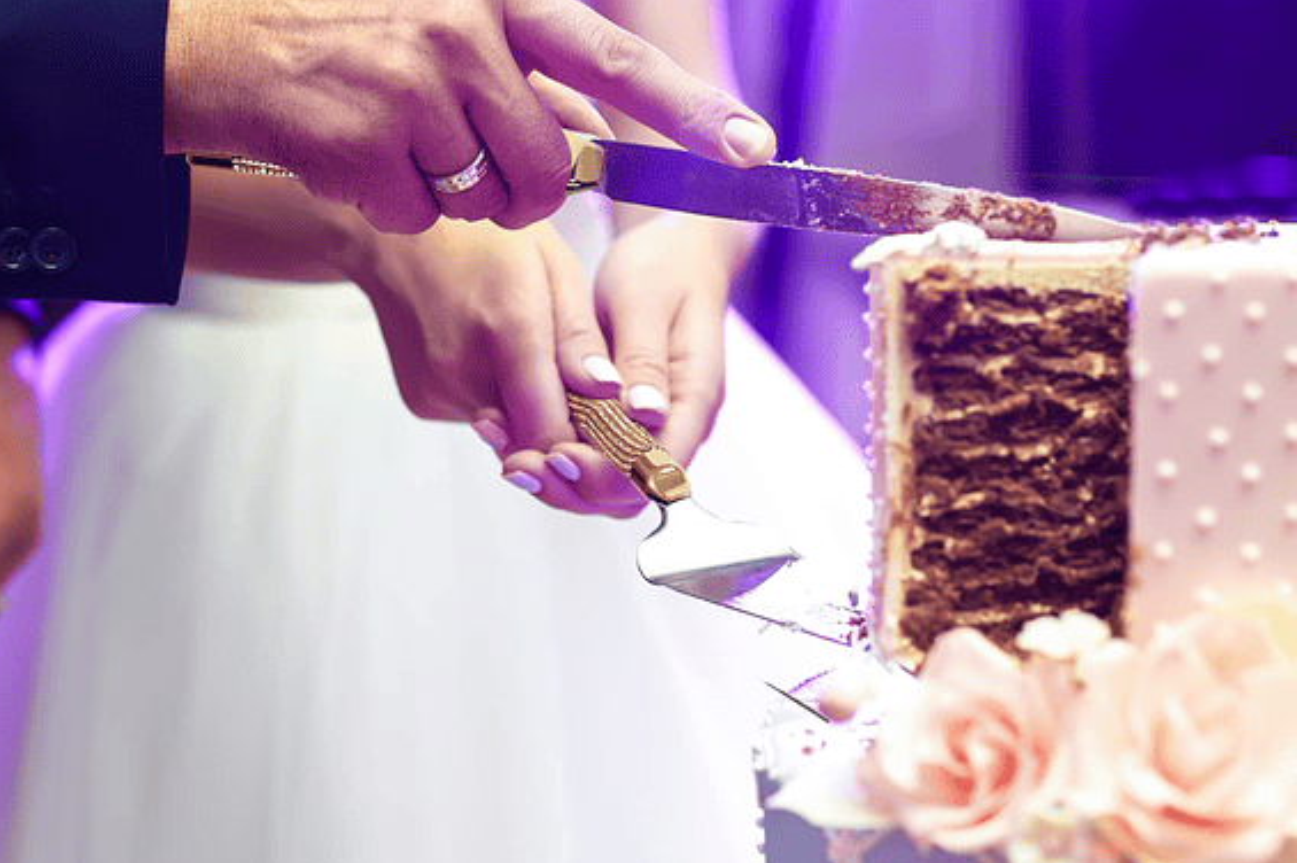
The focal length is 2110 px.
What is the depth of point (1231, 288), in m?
0.55
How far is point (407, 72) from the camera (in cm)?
60.9
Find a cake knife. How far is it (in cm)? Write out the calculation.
Pixel: (788, 196)
Edge pixels: (189, 154), (1132, 230)
Size in the image = √((1132 - 189)² + (230 - 154)²) = 946 px
Physical size ≈ 29.0 cm
Distance = focal length × physical size / size in the image = 2110 × 29.0 / 946 = 64.7 cm
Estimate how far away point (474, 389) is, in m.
0.78
